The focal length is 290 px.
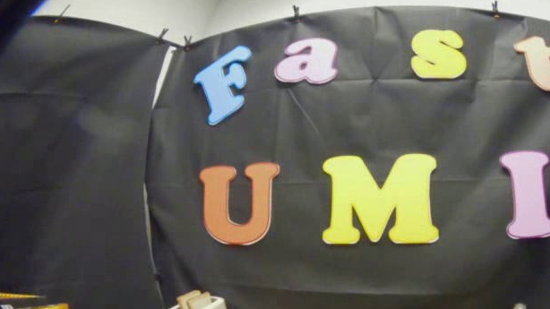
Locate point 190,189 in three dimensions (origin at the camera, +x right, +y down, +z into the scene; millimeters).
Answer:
(-336, 132, 1083)

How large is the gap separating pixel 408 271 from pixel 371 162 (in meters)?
0.407

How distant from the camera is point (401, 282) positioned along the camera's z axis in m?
0.700

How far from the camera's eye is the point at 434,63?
2.870 ft

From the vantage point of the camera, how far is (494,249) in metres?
0.598

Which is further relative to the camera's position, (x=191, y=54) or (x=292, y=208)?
(x=191, y=54)

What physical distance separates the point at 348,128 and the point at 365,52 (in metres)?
0.354

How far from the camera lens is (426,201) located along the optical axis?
0.756 metres

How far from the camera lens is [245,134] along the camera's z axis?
1058 millimetres

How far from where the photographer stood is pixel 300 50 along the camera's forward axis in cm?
108.2

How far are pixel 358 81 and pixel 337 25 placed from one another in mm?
335

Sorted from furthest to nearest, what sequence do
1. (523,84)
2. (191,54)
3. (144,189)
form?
(191,54) > (144,189) > (523,84)

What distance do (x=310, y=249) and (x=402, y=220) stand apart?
12.16 inches

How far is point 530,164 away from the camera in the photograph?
24.53 inches

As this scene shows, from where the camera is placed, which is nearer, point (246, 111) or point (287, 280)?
point (287, 280)

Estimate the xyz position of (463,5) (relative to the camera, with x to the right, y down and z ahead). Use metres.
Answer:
(0.692, -0.813, 0.908)

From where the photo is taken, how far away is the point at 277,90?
1061 mm

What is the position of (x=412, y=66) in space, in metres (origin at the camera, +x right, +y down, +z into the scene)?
(0.447, -0.379, 0.904)

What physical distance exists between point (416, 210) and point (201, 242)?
76.6cm

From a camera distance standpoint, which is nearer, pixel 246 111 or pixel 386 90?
pixel 386 90

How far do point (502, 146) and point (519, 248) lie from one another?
0.378m

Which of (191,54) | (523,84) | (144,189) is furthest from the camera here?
(191,54)

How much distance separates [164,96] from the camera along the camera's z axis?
1.208 m
